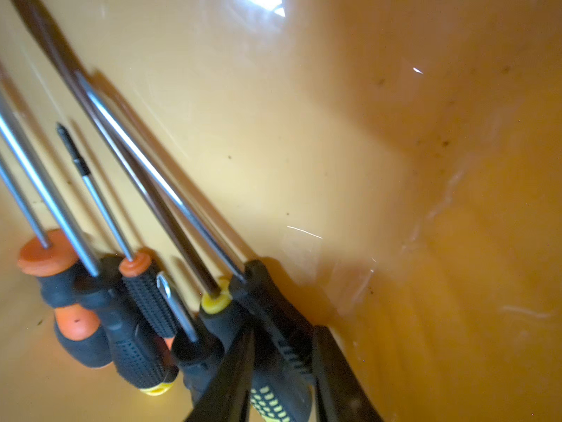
Depth-wise, of the spot at (x=76, y=370) and the spot at (x=211, y=387), the nearer is the spot at (x=211, y=387).
The distance from the camera to the spot at (x=12, y=44) comes out to 7cm.
The picture puts the spot at (x=126, y=90) at a depth of 7cm.
From the viewpoint of this photo, the spot at (x=215, y=125) is 7cm away.
The spot at (x=319, y=77) has a depth from the camera of 6cm.
